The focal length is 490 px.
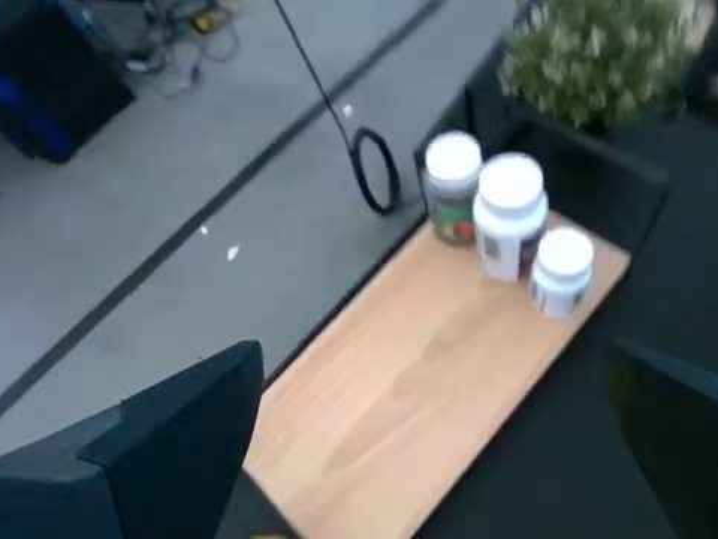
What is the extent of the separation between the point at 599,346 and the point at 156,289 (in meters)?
1.59

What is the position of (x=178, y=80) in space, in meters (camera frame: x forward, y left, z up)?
(2.283, 0.819, 0.866)

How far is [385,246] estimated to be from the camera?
1.58 m

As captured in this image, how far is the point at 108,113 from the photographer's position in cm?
225.6

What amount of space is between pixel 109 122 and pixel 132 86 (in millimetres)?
218

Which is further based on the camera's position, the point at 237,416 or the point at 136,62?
the point at 136,62

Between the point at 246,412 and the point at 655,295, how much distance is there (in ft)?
1.70

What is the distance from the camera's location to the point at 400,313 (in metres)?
0.50

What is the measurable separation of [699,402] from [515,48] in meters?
0.51

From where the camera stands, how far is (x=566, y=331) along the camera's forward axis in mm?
448

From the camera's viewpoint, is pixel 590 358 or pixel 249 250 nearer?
pixel 590 358

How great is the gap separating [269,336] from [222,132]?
962mm

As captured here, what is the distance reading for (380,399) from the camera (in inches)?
18.26

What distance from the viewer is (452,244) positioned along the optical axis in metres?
0.52

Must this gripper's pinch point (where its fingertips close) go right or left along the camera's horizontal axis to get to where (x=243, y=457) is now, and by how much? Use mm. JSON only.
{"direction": "left", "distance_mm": 41}

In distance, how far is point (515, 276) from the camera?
1.561 feet

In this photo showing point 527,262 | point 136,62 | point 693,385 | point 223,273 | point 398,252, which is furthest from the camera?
point 136,62

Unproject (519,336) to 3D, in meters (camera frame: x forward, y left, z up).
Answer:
(0.458, -0.156, -0.065)

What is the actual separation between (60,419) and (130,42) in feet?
5.84

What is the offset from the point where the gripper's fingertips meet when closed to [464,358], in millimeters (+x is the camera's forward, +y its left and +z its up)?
(354, -84, -66)

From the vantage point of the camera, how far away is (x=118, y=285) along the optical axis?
1803mm

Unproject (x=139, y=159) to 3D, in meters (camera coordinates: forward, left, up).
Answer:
(2.097, 0.911, 0.460)

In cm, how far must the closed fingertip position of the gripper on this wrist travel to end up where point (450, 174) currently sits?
34.0

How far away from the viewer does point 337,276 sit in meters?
1.58

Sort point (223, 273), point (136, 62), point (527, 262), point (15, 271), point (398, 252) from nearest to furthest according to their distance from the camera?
point (527, 262) < point (398, 252) < point (223, 273) < point (15, 271) < point (136, 62)

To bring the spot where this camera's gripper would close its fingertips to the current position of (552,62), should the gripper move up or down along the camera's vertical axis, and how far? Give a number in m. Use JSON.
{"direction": "up", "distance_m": 0.220}
